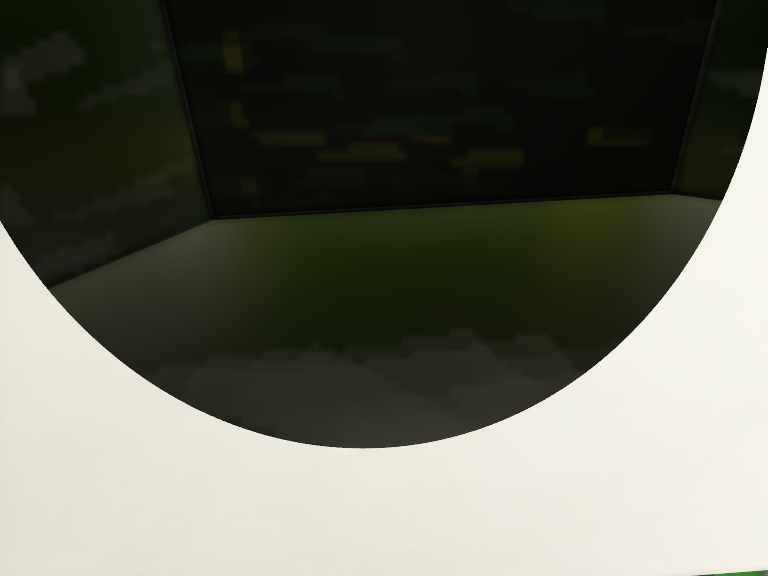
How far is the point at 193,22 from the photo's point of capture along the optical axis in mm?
157

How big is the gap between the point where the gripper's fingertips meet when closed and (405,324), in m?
0.106

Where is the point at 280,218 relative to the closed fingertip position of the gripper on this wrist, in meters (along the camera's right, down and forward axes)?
(-0.053, -0.044, 0.014)

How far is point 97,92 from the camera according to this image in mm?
115

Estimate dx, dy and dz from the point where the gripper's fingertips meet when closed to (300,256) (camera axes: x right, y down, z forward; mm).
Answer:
(-24, -17, -59)

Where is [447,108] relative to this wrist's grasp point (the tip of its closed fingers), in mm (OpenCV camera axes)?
(35, -98, 5)

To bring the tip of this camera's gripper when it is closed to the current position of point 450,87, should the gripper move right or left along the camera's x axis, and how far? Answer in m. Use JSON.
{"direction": "right", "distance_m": 0.036}

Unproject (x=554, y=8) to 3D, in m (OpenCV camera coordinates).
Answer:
(0.080, -0.131, 0.160)

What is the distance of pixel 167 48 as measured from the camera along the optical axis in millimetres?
157

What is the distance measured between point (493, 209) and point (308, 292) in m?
0.127

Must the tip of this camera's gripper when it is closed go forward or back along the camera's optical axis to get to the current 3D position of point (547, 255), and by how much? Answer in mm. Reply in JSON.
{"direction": "back", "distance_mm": 71}

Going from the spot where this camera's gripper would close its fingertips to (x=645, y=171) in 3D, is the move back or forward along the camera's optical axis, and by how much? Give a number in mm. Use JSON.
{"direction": "forward", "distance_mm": 20}

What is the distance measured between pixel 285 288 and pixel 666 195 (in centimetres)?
21.6

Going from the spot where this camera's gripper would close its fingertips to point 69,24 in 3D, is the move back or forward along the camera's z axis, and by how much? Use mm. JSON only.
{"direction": "back", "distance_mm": 63}

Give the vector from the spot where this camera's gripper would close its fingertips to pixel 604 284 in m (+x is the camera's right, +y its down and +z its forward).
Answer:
(0.051, -0.008, -0.093)

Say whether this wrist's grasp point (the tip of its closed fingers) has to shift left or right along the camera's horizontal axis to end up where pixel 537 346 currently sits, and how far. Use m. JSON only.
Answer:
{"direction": "right", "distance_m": 0.026}

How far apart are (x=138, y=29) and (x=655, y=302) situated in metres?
0.199

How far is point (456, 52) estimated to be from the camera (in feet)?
0.542

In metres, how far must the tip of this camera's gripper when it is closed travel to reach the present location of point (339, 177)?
0.072

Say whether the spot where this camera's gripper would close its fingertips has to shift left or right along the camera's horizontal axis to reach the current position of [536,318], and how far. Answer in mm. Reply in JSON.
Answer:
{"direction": "right", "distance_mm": 30}
